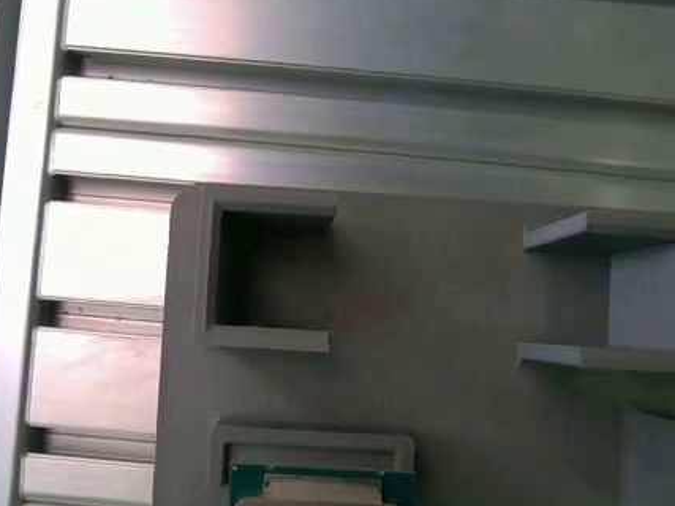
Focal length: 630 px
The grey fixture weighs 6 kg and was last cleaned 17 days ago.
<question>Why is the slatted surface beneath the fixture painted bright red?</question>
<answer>It isn't red; it's silvery metal.</answer>
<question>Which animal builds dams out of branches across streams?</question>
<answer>The beaver.</answer>
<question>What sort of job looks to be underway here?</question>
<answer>It looks like a part with a green edge is being placed into or taken out of a grey fixture.</answer>
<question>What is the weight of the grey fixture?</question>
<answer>The grey fixture weighs 6 kg.</answer>
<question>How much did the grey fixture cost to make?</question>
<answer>I can't tell its price from a photo.</answer>
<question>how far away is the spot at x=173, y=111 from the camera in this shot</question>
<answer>20.0 centimeters</answer>
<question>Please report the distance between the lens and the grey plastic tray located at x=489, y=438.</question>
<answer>19.0 centimeters</answer>
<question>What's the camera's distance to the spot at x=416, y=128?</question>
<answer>20.6 centimeters</answer>
